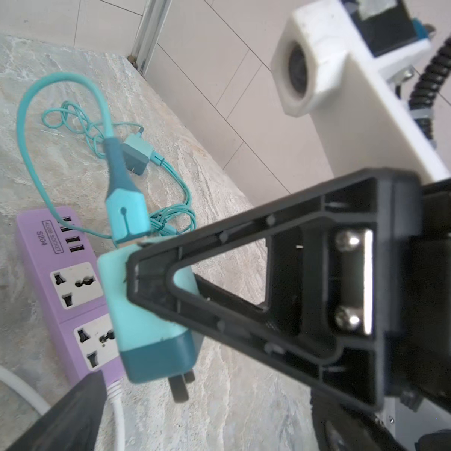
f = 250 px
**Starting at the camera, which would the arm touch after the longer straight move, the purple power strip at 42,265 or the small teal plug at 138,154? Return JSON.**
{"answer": "the small teal plug"}

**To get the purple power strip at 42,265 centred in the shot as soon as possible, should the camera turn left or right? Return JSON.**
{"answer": "left"}

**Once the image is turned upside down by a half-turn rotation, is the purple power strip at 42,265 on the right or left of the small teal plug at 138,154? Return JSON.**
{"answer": "right"}

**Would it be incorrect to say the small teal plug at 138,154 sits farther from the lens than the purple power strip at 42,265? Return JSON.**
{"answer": "no"}

